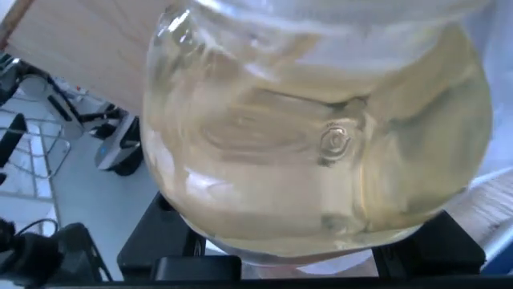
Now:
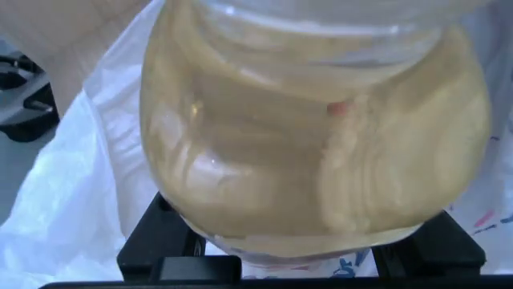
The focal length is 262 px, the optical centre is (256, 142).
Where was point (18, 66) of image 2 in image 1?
[107, 117]
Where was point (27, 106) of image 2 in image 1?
[123, 146]
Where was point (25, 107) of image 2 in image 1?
[122, 147]
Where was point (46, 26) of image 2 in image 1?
[138, 87]
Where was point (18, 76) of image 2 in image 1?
[109, 125]
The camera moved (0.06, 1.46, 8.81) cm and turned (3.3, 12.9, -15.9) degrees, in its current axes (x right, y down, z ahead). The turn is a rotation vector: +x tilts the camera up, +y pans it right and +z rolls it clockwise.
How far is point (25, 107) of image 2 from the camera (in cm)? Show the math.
Match in image 1: (122, 147)
Lens distortion: too large to triangulate
Depth by eye ≈ 120.5 cm
